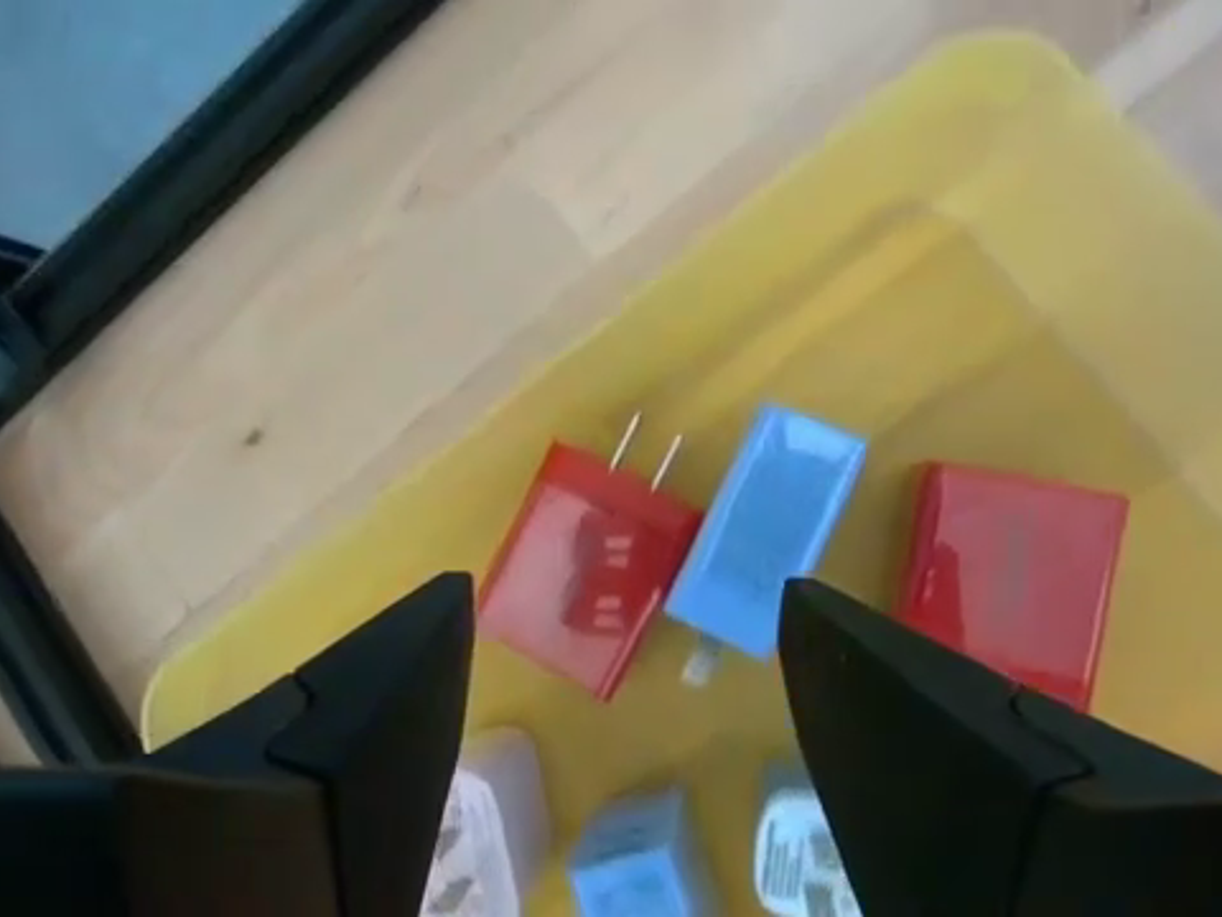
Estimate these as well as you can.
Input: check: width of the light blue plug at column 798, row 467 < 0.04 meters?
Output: Yes.
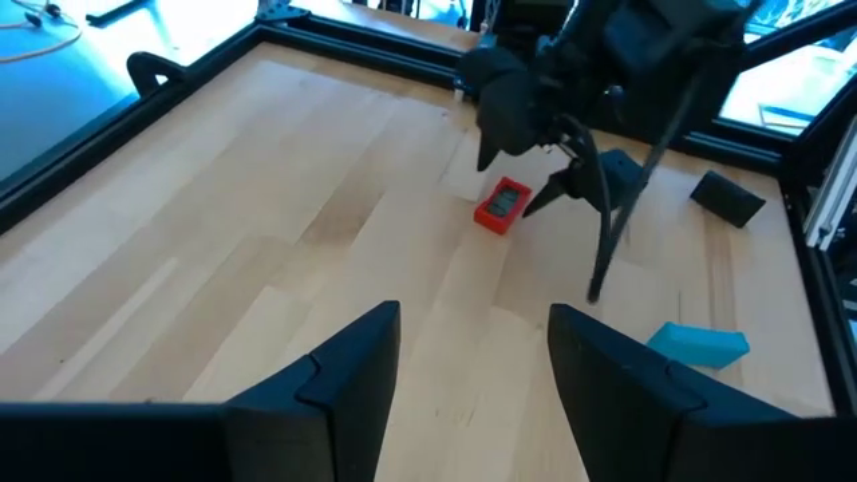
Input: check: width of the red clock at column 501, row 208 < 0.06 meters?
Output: Yes.
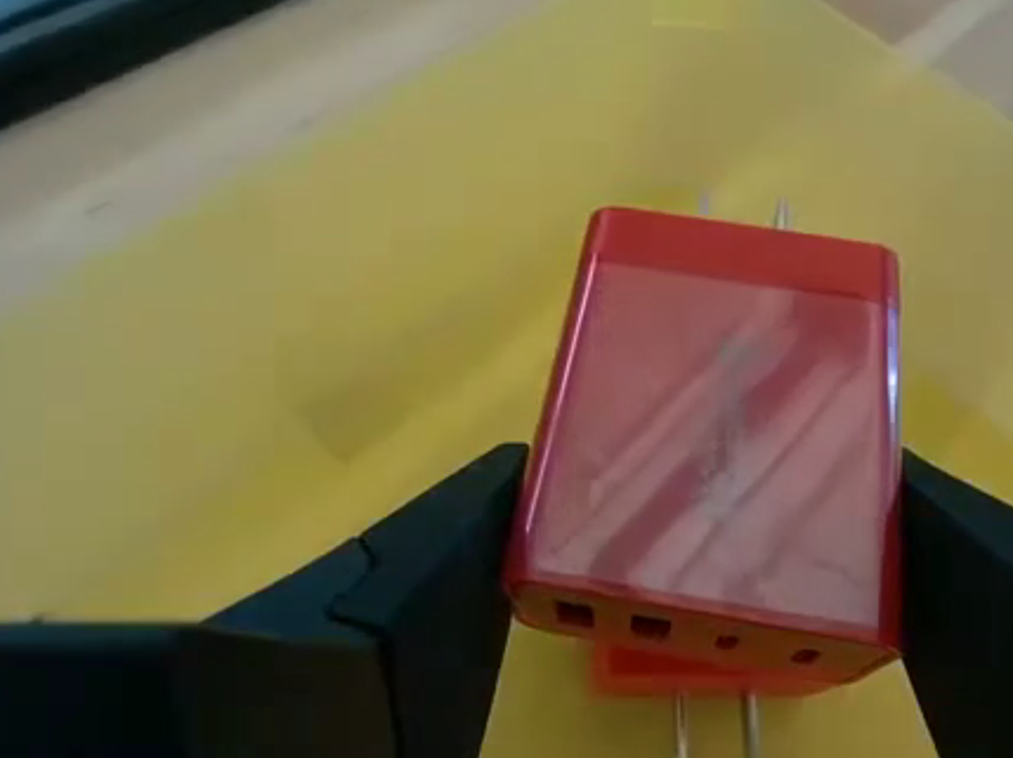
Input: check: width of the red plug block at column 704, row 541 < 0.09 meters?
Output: Yes.
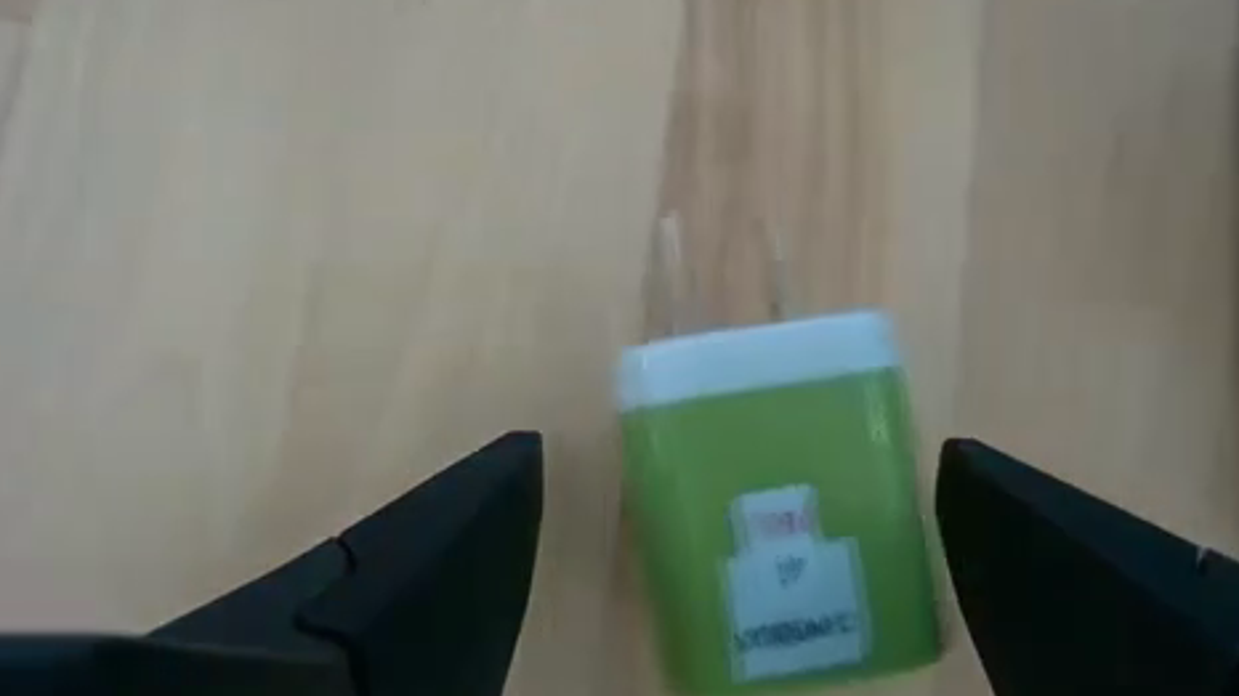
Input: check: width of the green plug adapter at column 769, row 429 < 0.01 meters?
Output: No.
